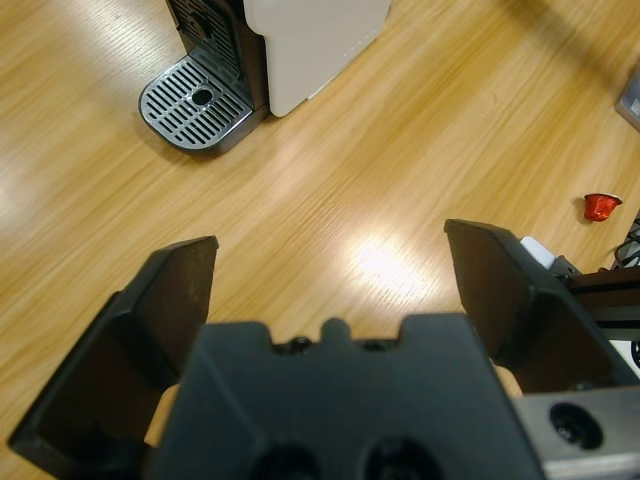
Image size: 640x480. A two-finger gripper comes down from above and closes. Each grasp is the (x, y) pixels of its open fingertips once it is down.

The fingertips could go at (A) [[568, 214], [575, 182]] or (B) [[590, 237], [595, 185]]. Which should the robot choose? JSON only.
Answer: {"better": "B", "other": "misses"}

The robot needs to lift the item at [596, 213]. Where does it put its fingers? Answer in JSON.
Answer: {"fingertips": [[581, 188], [600, 231]]}

